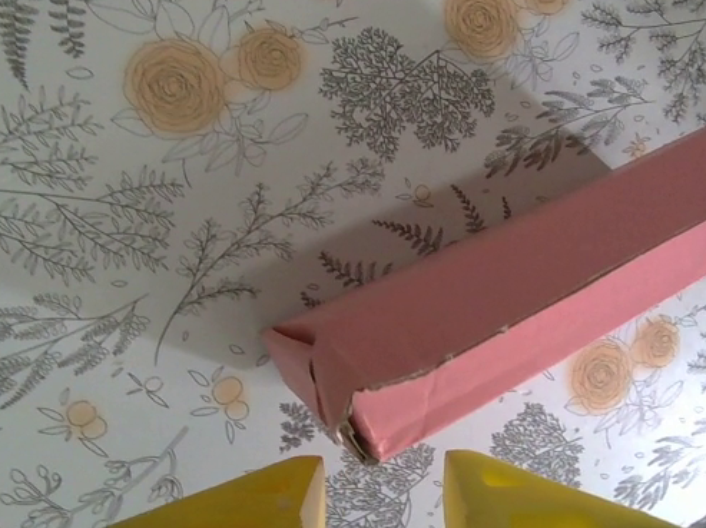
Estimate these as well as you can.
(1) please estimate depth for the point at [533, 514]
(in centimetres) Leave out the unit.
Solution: 6.9
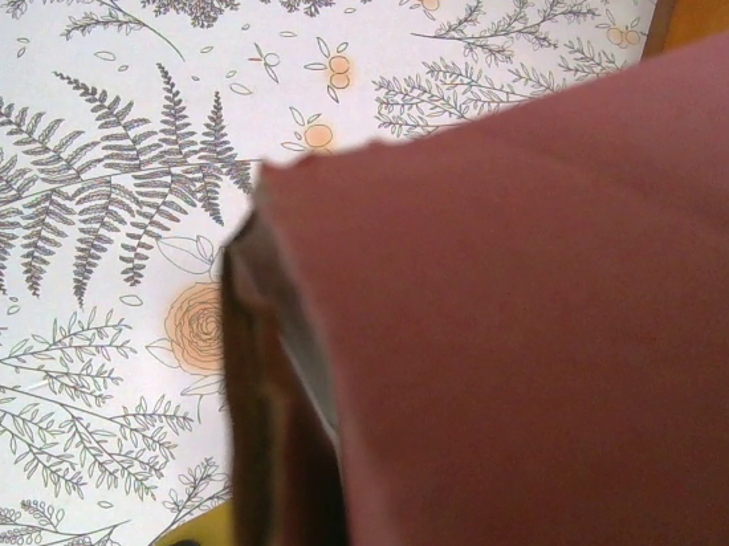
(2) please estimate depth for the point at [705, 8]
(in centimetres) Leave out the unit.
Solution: 26.8
